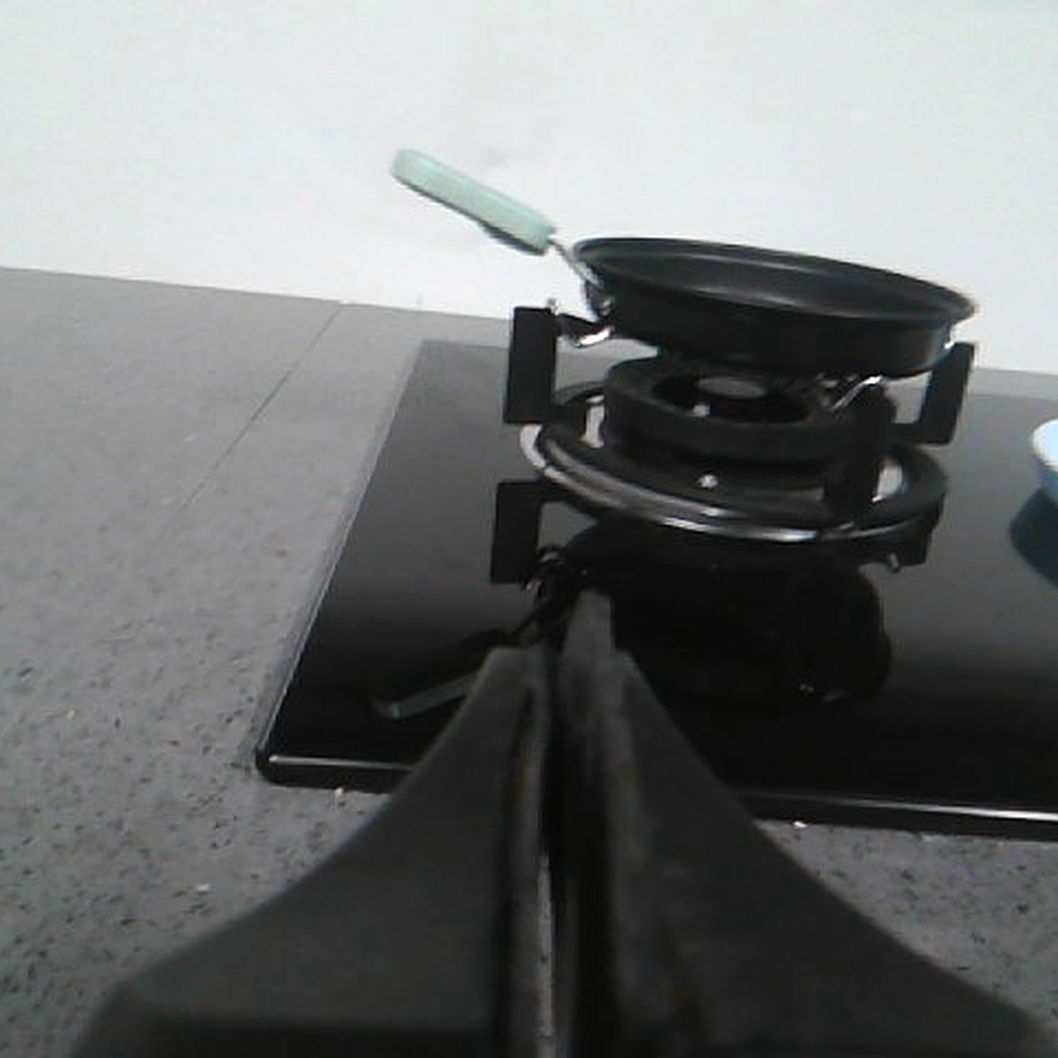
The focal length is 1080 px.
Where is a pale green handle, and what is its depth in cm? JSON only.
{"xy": [419, 170], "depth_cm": 36.5}
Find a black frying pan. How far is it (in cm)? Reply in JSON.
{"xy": [748, 307], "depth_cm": 37.4}
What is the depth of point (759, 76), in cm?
67.6
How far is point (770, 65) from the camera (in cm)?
67.4
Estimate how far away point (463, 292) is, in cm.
72.2
